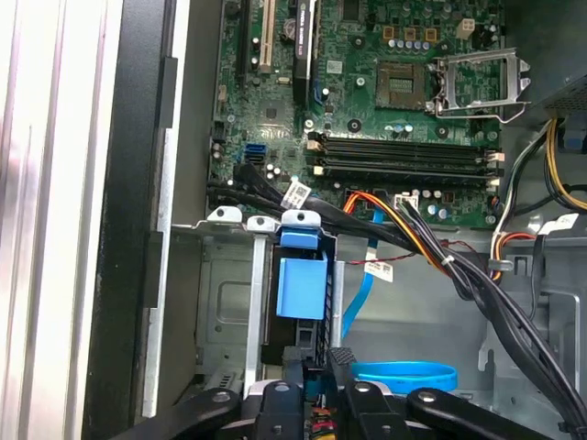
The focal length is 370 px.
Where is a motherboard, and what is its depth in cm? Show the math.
Pixel: (331, 84)
Edges: (216, 97), (491, 114)
Size in pixels = √((491 − 216)² + (114 − 97)²) = 276 px
Real size ≈ 23.1 cm
Depth = focal length × real size / size in pixels = 370 × 23.1 / 276 = 31.0 cm
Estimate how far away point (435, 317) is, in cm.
31.7
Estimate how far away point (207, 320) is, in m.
0.312
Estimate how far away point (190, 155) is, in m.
0.234
